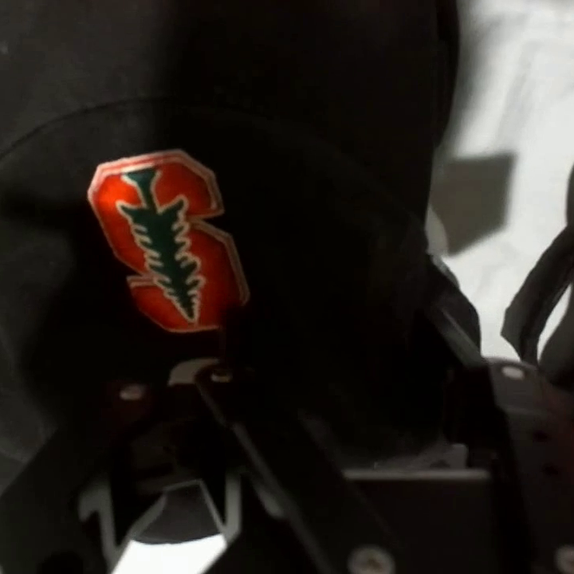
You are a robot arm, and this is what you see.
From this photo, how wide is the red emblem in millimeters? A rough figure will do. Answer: 26 mm
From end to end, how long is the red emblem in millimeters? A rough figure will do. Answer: 46 mm
